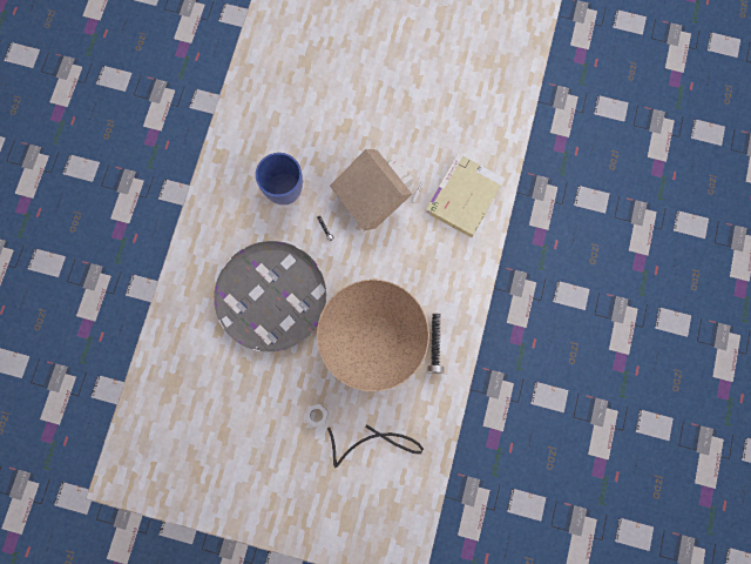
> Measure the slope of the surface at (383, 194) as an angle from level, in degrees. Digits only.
31
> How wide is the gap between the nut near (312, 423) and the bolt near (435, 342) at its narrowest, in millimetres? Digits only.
166
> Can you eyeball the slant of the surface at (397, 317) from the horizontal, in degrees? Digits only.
42
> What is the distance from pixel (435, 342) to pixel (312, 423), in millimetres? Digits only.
231
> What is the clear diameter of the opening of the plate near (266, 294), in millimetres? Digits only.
179
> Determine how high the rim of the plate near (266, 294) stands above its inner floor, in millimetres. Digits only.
13
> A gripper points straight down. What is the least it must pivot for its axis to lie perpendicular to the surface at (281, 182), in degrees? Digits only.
1
